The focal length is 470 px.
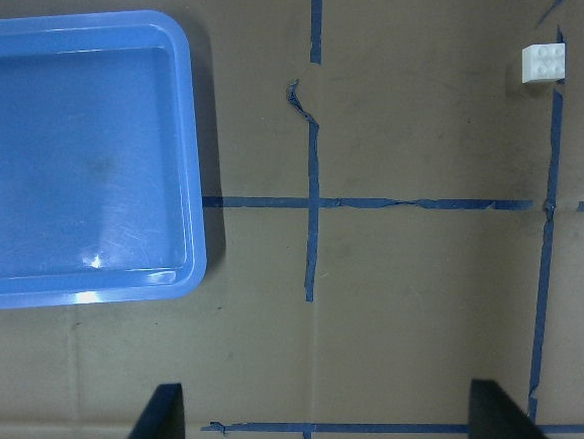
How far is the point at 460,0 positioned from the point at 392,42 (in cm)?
7.5

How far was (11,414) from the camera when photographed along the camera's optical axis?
1.614 ft

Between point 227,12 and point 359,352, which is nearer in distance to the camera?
point 227,12

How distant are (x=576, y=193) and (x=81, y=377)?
54.0 centimetres

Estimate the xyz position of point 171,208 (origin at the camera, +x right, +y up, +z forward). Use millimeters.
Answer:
(-120, 11, 468)

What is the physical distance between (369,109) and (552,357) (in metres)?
0.320

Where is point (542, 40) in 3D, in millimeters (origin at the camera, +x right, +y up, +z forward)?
(241, 172, 454)

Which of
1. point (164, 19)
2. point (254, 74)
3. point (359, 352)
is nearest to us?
point (164, 19)

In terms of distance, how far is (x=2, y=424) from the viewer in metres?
0.493

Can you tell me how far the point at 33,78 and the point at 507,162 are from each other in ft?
1.543

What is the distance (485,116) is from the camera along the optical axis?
461 millimetres

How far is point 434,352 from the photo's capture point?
48.8 cm

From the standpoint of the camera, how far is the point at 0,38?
0.419 meters

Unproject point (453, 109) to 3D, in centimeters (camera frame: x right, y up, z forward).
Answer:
(15.7, 10.7, 46.0)

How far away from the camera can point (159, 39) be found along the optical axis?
0.438 meters

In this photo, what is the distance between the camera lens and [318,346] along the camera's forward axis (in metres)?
0.485

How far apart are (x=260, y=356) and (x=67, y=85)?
33.0 centimetres

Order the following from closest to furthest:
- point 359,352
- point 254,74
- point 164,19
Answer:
point 164,19 < point 254,74 < point 359,352

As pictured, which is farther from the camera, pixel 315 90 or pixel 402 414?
pixel 402 414

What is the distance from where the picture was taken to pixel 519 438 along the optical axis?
112mm

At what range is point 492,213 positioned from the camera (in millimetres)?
472

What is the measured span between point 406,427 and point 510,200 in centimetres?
25.9

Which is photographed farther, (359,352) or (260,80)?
(359,352)
